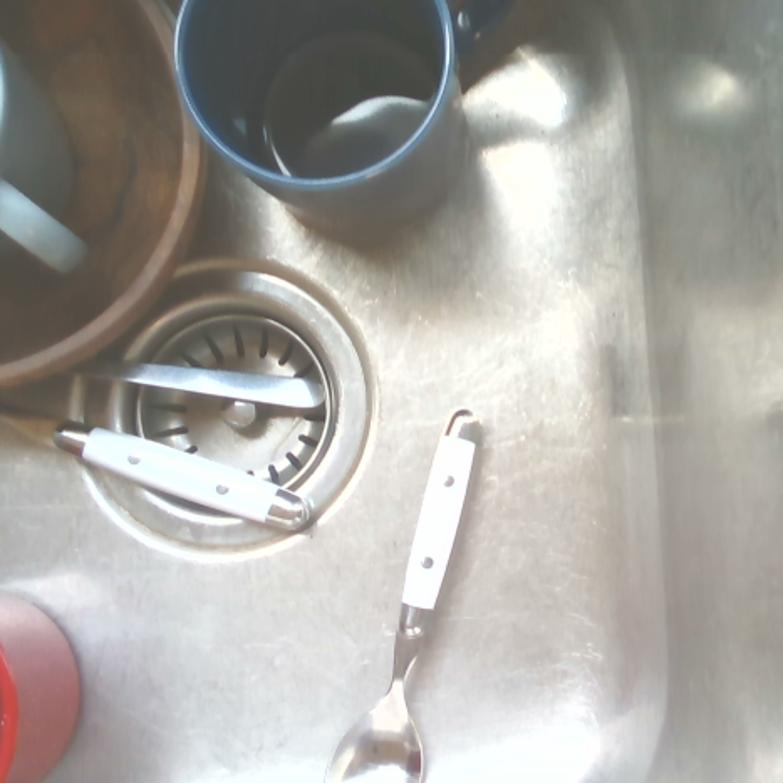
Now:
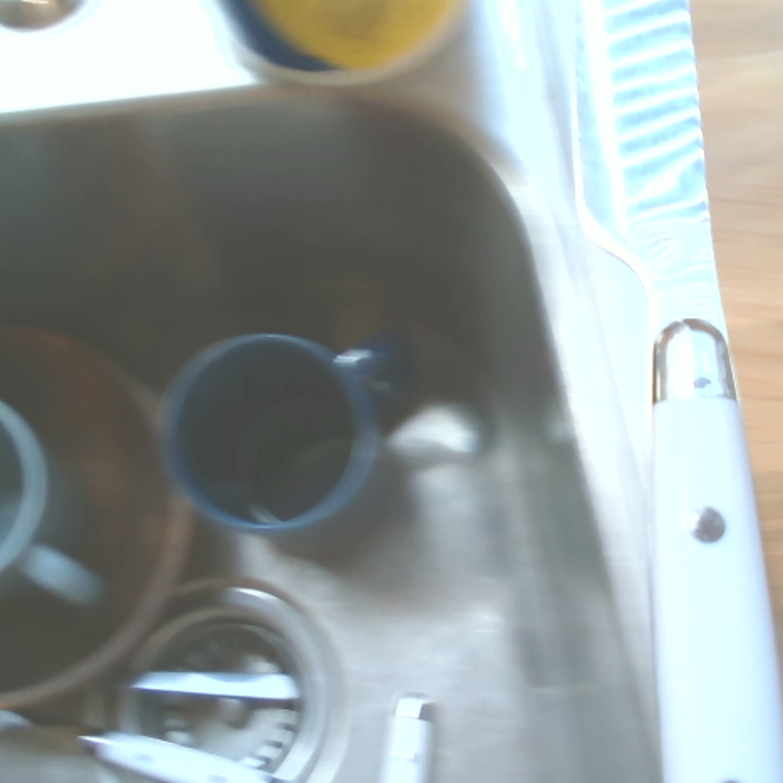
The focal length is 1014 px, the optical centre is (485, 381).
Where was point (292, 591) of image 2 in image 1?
[322, 281]
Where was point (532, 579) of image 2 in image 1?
[618, 288]
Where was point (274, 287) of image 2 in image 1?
out of view
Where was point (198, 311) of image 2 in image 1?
out of view
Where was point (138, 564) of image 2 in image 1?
[129, 230]
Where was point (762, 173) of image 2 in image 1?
out of view
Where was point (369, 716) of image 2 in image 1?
[410, 434]
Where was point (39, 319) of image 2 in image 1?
out of view
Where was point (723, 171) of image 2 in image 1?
out of view
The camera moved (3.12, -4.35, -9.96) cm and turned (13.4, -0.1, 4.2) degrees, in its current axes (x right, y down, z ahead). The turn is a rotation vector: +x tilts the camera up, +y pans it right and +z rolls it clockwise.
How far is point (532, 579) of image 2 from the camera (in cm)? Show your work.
In image 1: (618, 288)
Lens distortion: small
Without the rotation = (618, 288) rotated by (-13.4, 0.1, -4.2) degrees = (622, 517)
Shift in x = 622 - 532 = 90 px
Pixels from centre = 622 - 485 = 137 px
Depth = (focal length · move right - pixels from centre · move ahead) / shift = (1014 · 3.12 - 137 · (-9.96)) / 90 = (3163.68 - (-1364.52)) / 90 = 4528.2 / 90 = 50.3 cm
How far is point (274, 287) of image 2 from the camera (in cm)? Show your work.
In image 1: out of view, so can't triangulate
Depth ≈ 51.6 cm
